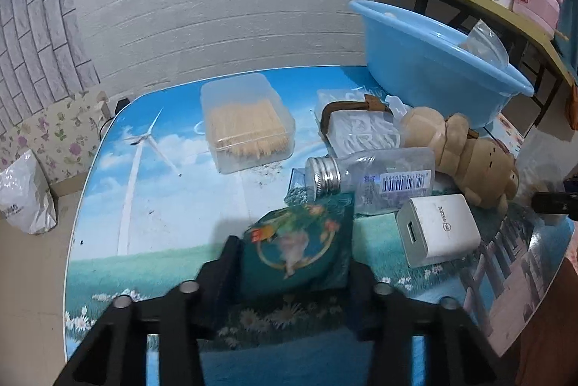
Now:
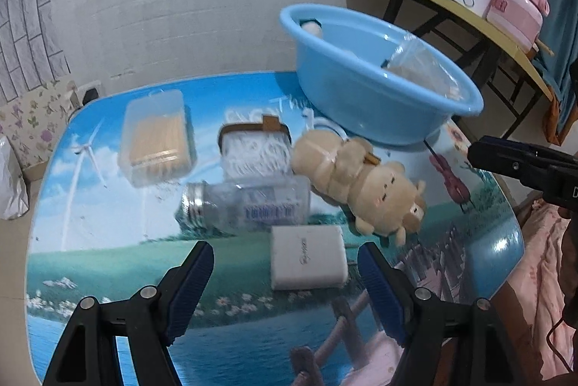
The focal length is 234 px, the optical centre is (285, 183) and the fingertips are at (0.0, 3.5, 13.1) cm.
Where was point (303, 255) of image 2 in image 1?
[445, 223]
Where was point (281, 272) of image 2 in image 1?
[431, 240]
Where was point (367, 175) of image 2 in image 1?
[473, 146]
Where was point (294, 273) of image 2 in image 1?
[441, 240]
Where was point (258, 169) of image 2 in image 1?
[371, 146]
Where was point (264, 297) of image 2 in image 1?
[403, 278]
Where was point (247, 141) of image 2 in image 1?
[353, 119]
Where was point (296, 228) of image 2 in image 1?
[430, 198]
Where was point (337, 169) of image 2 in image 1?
[449, 141]
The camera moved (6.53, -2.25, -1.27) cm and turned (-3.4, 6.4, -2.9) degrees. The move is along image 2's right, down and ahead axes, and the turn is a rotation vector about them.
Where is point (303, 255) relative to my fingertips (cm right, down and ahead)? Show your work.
Match in image 1: (445, 223)
Lens distortion: too large to triangulate
Estimated depth: about 13.2 cm
Right of the camera: about 1.1 cm
Down from the camera: about 4.2 cm
Offset = (right, down, depth) - fingertips = (1.1, 4.2, 13.2) - (0.0, 3.5, 13.1) = (1.1, 0.7, 0.1) cm
Would closing now pinch that exact spot? yes
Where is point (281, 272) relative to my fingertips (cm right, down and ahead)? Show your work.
Match in image 1: (431, 240)
Lens distortion: too large to triangulate
Estimated depth: about 12.4 cm
Right of the camera: about -0.2 cm
Down from the camera: about 5.0 cm
Offset = (right, down, depth) - fingertips = (-0.2, 5.0, 12.4) - (0.0, 3.5, 13.1) = (-0.2, 1.5, -0.7) cm
Would closing now pinch that exact spot? maybe
